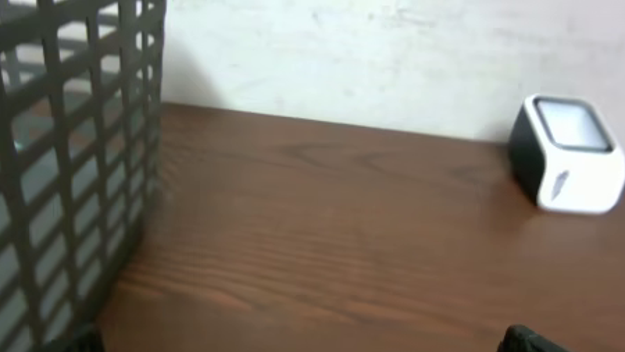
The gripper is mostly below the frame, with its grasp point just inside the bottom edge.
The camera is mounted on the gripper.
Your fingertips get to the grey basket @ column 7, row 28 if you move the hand 9.3 cm to the left, 5.5 cm up and 8.0 cm forward.
